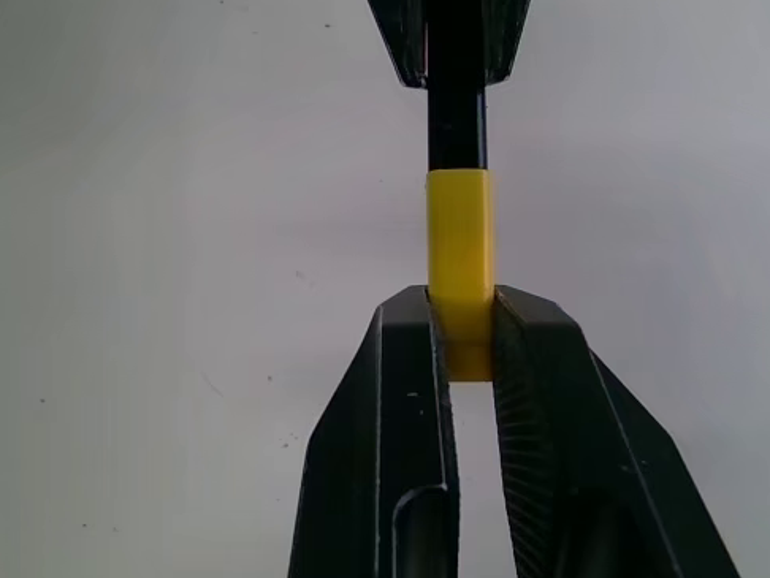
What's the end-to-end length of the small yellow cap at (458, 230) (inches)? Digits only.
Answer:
1.2
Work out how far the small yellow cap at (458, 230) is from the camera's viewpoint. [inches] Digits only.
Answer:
3.7
